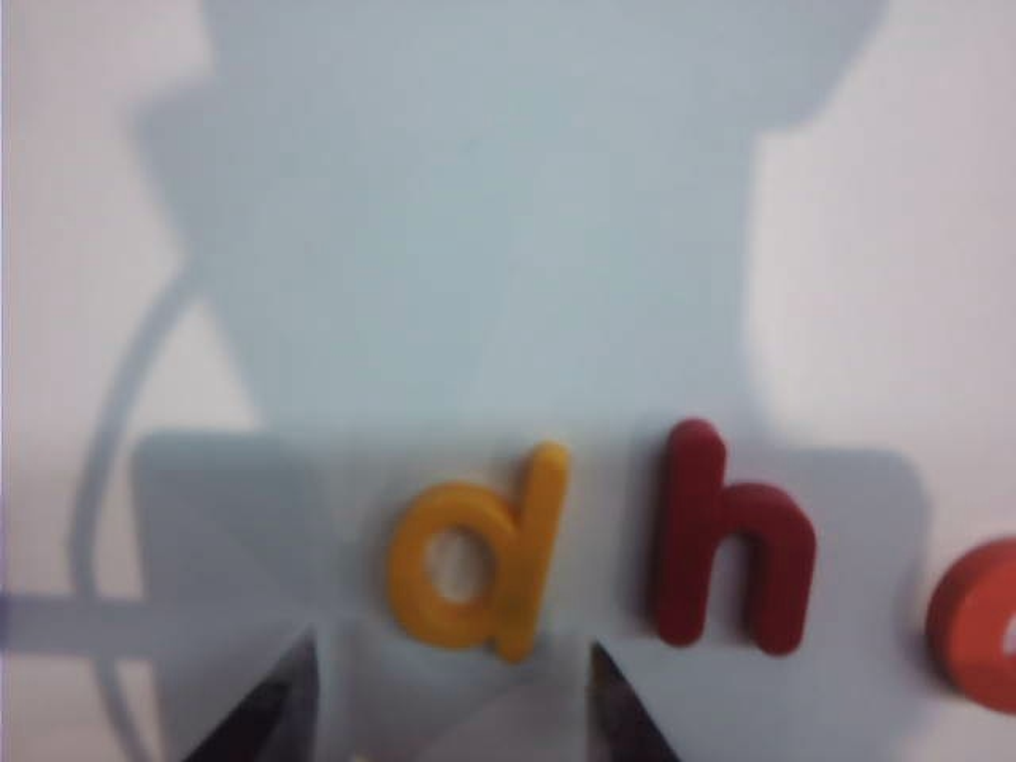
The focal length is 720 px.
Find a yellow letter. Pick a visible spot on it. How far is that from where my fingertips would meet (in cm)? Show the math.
Where the fingertips would meet: pixel (449, 659), depth ~ 9.6 cm
Yellow letter: pixel (502, 615), depth ~ 10.5 cm
Ahead = object depth - fingertip depth = 10.5 - 9.6 = 0.9 cm
Right of the fingertips ~ 0.7 cm
Down from the fingertips ~ -0.3 cm
Distance = sqrt(ahead**2 + right**2 + down**2) = sqrt(0.9**2 + 0.7**2 + (-0.3)**2) = 1.2 cm
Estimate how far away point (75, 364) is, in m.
0.10
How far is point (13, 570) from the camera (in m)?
0.11
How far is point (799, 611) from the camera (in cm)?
10.2
